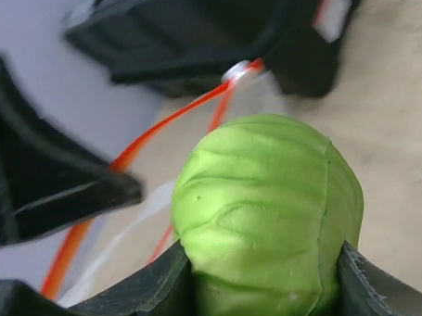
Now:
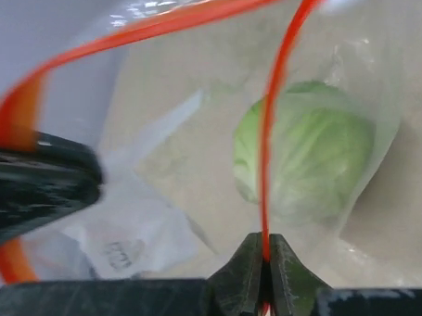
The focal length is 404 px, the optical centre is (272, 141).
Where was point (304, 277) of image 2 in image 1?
on the gripper
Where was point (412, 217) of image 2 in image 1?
hidden
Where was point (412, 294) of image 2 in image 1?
on the gripper
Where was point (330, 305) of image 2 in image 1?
on the gripper
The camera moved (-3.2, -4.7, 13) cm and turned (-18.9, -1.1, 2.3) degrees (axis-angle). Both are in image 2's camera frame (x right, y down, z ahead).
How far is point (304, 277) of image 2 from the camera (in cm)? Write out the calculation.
Same point in image 1: it moves with the camera, so can't triangulate
Depth ≈ 9.3 cm
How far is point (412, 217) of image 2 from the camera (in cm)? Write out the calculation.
Same point in image 1: hidden, so can't triangulate
Depth ≈ 26.7 cm
